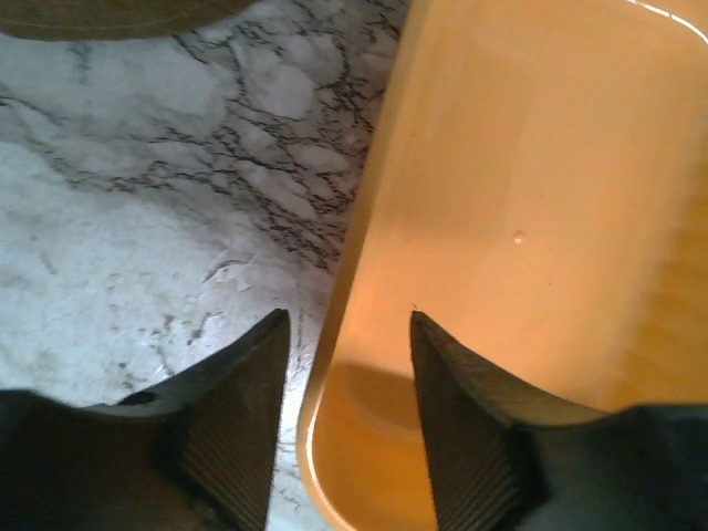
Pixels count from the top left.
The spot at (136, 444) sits 5 cm from the camera.
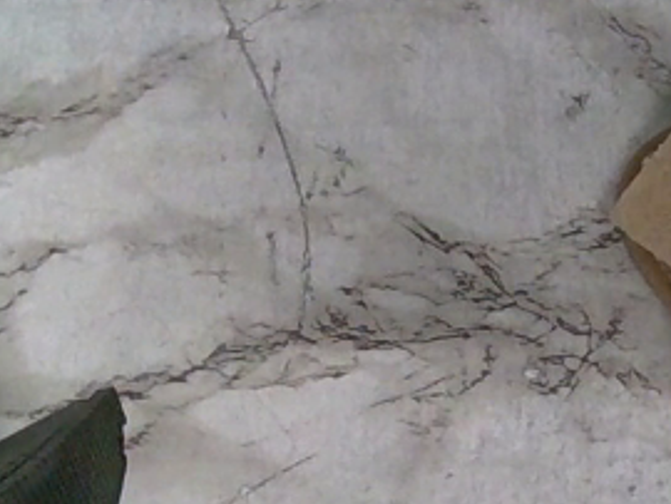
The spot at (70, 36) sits 34 cm from the camera.
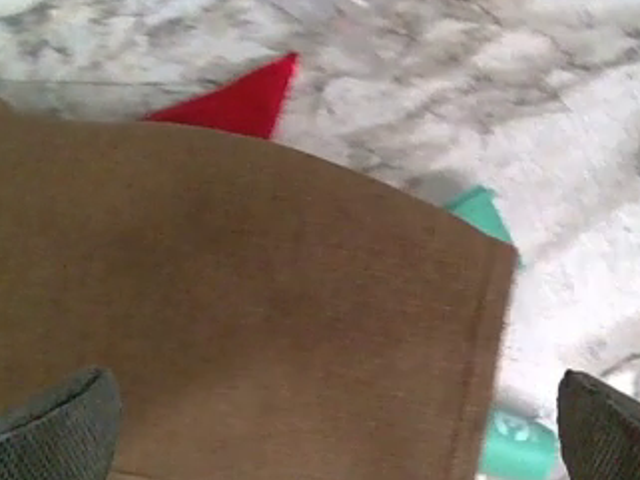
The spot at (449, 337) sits 27 cm from the camera.
